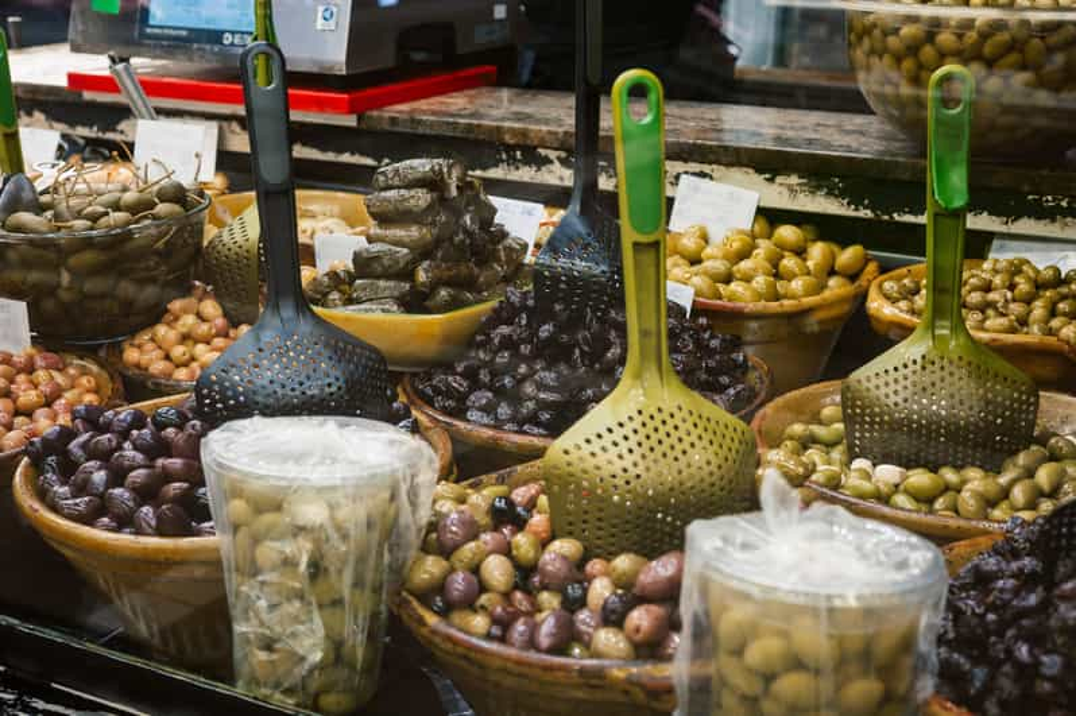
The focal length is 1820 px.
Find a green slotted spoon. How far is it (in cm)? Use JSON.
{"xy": [647, 406], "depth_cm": 111.3}
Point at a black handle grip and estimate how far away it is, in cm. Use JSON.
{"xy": [274, 177], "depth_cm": 121.0}
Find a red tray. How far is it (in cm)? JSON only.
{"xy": [294, 93], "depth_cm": 176.6}
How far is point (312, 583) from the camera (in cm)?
107.0
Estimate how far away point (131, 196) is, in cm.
154.3
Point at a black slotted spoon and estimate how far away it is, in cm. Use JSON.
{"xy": [286, 320], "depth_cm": 125.2}
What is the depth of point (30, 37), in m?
2.075
